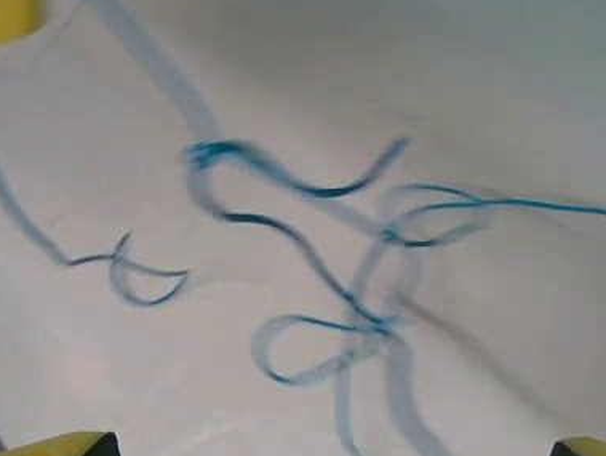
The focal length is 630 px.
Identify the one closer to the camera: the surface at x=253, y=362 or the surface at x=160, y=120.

The surface at x=253, y=362.

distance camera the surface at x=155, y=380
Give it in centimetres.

Approx. 30.1 cm.

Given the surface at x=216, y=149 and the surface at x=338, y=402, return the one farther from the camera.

The surface at x=216, y=149.

